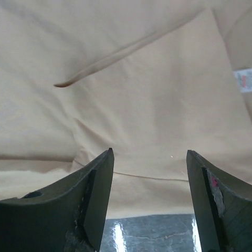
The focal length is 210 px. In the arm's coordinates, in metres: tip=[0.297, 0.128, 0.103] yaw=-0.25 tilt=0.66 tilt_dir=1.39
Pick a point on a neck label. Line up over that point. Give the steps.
Neck label: at (250, 80)
Where the gripper would land: (154, 131)
Error right in the picture: about 0.104 m
Error up in the picture: about 0.054 m
Picture right, in the arm's axes = (cos(yaw), sin(yaw)) = (cos(-0.25), sin(-0.25)) = (0.969, -0.247)
Picture up, in the arm's axes = (-sin(yaw), cos(yaw)) = (0.247, 0.969)
Move = error right * picture right + error up * picture up = 0.104 * (0.969, -0.247) + 0.054 * (0.247, 0.969) = (0.114, 0.027) m
New position = tip + move = (0.297, 0.128) + (0.114, 0.027) = (0.411, 0.155) m
Length of the move = sqrt(0.114^2 + 0.027^2) = 0.117 m
Lined up to begin with (within 0.02 m)? 0.117 >= 0.02, so no
